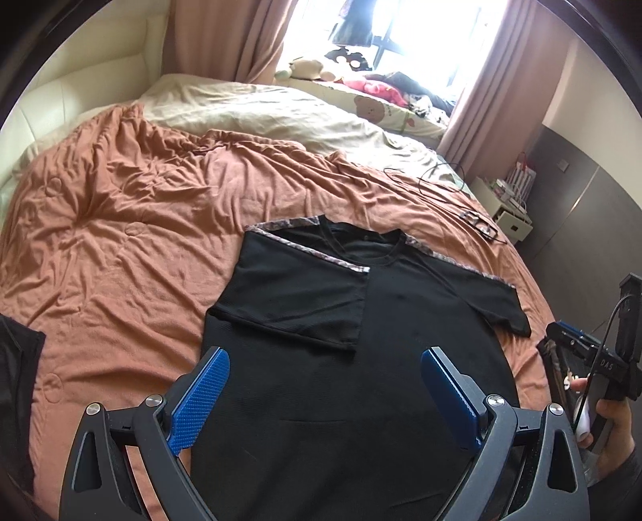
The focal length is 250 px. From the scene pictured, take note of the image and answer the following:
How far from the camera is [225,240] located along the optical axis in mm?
455

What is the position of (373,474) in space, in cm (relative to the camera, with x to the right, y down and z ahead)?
(6.5, 25.3, 23.9)

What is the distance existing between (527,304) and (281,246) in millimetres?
744

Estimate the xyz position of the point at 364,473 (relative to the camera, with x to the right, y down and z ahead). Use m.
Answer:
(0.053, 0.248, 0.238)

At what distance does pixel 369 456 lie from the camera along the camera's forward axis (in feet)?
0.84

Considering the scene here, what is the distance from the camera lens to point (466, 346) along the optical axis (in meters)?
0.41

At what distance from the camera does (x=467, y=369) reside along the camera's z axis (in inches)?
14.87

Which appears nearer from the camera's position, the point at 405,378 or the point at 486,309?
the point at 405,378

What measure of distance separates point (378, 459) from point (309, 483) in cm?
9.6

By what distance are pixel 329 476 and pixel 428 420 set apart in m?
0.17

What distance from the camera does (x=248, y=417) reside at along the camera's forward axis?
0.837ft

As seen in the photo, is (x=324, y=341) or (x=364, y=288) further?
(x=364, y=288)

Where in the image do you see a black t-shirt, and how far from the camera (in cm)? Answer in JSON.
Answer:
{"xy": [361, 361], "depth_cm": 34.9}

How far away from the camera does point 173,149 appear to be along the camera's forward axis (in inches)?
22.40

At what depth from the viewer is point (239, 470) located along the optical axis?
8.13 inches

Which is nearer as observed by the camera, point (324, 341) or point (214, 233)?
point (324, 341)

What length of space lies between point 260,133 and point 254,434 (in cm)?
82.5

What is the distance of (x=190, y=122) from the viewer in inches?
24.75
